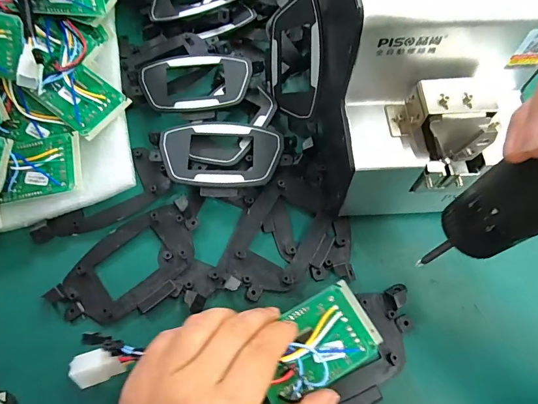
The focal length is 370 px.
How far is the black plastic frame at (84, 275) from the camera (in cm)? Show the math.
Edge pixels: (53, 304), (201, 199)
True span ≈ 13.9 cm
Span in pixels = sqrt((201 - 53)^2 + (304 - 199)^2) = 181 px
Depth = focal length * true span / span in pixels = 370 * 13.9 / 181 = 28.4 cm
